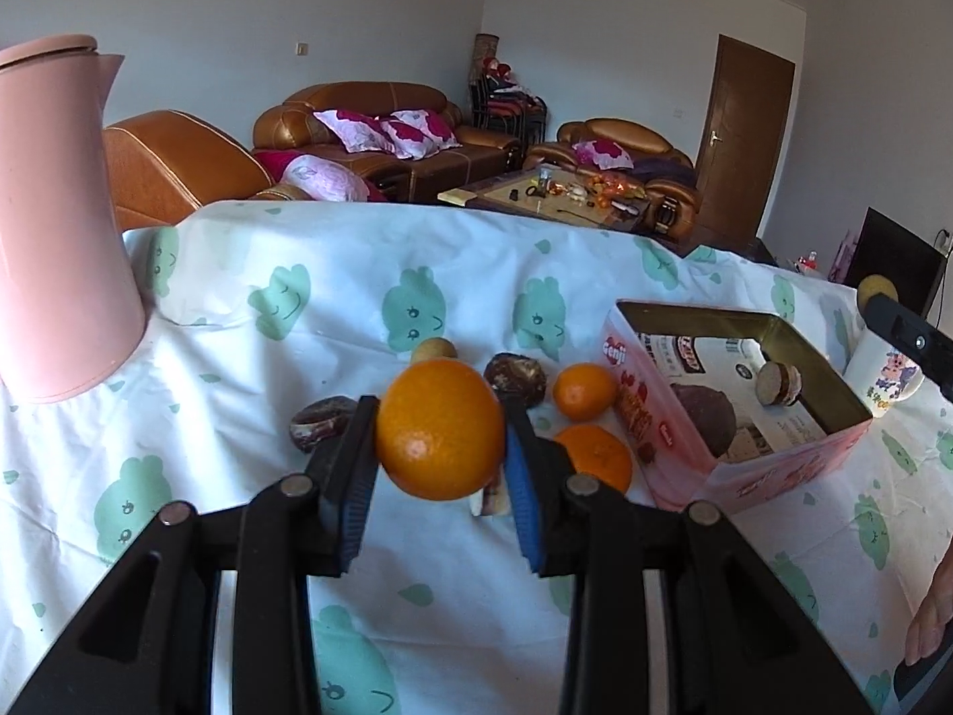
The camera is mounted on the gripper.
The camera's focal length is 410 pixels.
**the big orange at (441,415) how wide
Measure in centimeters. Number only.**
3

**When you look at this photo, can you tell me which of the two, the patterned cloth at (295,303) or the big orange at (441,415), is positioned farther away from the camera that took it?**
patterned cloth

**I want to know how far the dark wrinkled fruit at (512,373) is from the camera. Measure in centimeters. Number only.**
23

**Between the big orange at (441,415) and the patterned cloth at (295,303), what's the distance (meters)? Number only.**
0.20

